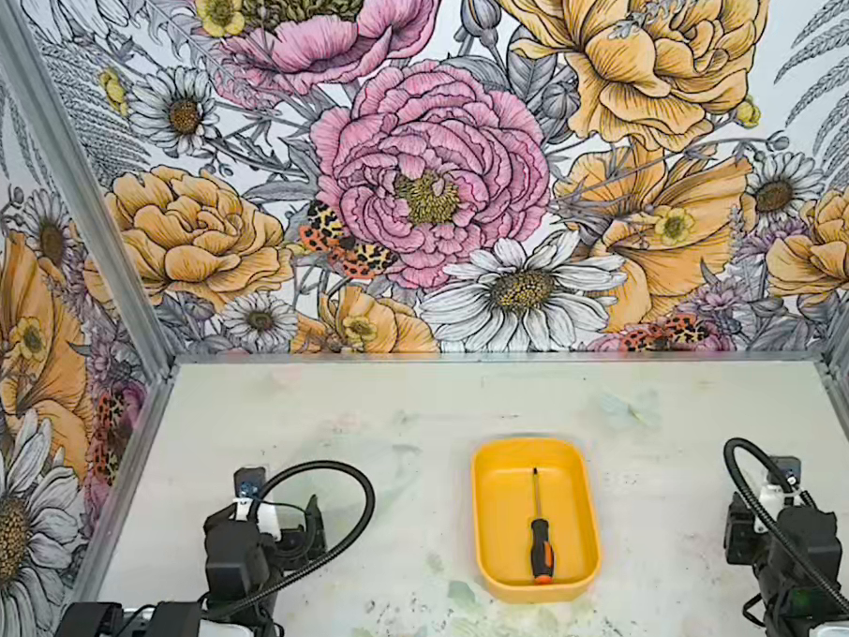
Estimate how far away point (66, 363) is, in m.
0.999
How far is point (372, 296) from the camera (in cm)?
118.2
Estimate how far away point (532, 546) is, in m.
0.986
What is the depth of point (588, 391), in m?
1.214
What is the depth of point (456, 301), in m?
1.184
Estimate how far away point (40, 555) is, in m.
0.930
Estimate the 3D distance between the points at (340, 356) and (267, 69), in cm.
50.1
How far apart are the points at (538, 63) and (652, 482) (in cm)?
60.9
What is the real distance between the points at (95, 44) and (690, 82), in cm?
74.8
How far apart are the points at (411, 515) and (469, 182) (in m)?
0.490
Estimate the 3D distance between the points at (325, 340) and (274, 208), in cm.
27.1
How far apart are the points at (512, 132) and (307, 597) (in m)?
0.688
